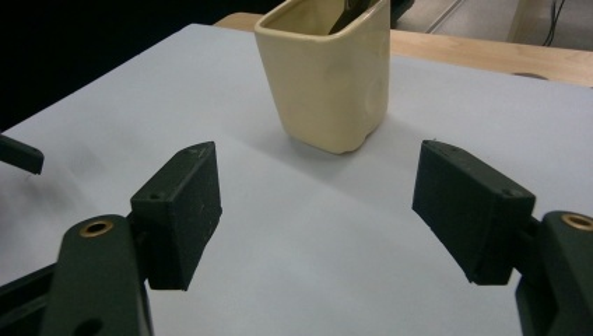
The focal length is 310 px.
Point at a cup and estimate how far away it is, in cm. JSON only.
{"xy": [326, 67], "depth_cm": 20.4}
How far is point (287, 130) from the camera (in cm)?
28.7
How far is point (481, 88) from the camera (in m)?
0.299
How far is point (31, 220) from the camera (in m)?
0.296
